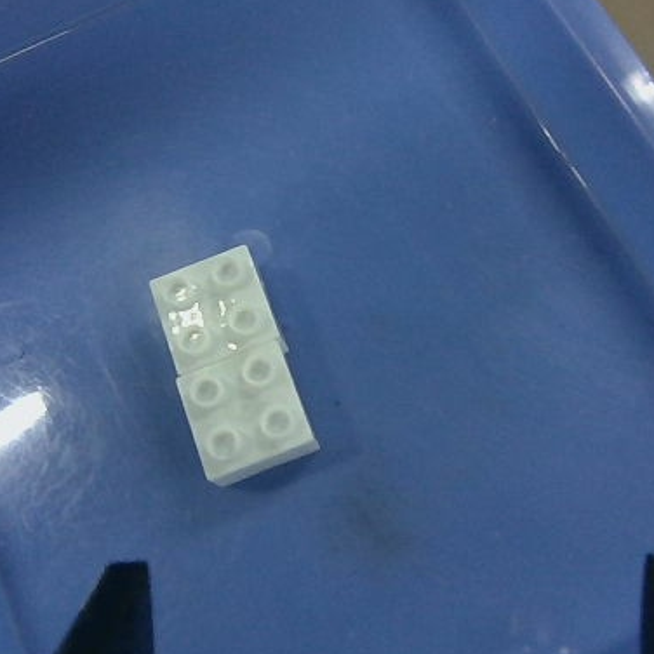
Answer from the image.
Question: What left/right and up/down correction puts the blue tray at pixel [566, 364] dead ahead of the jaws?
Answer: right by 0.06m, then up by 0.02m

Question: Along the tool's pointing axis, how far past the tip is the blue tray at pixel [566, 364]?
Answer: 0.09m

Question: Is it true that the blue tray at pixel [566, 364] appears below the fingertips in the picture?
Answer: no

